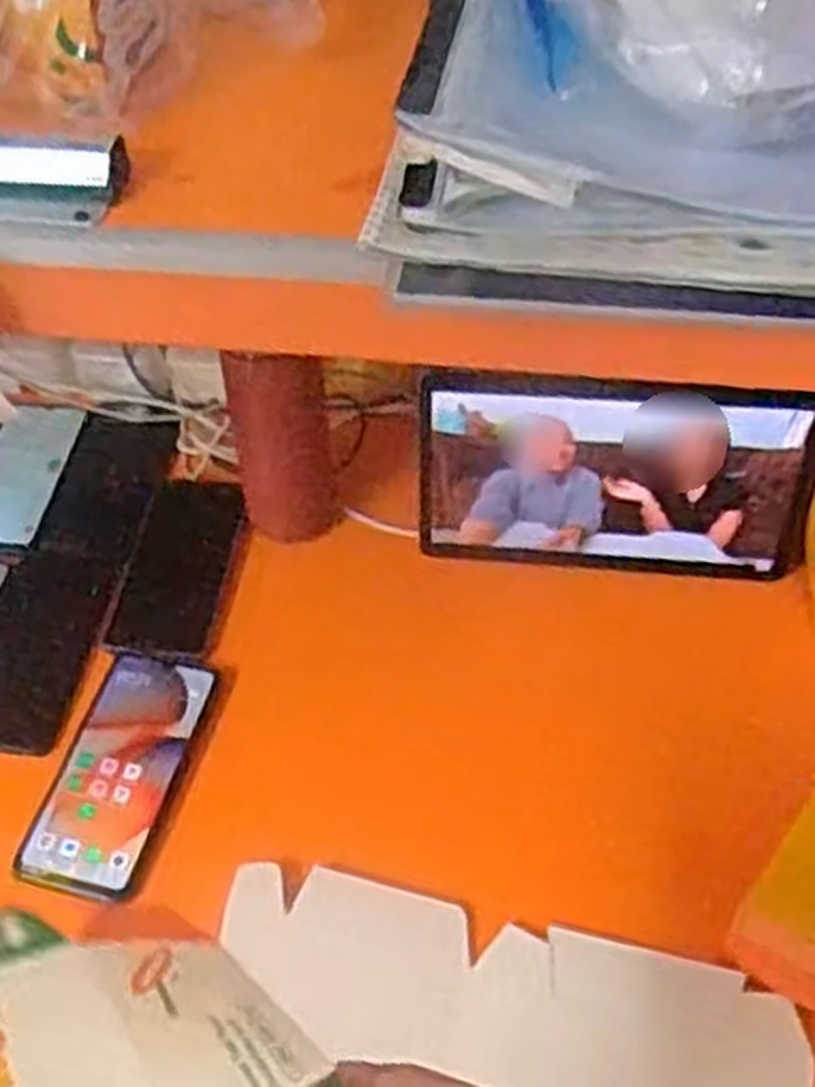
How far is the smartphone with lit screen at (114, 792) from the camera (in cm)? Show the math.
Edges: (168, 659), (66, 892)
Real size ≈ 16.3 cm
Size in the image = √((168 - 66)² + (892 - 659)²) = 254 px
Focal length ≈ 1200 px
Depth = focal length × real size / size in the image = 1200 × 16.3 / 254 = 77.0 cm
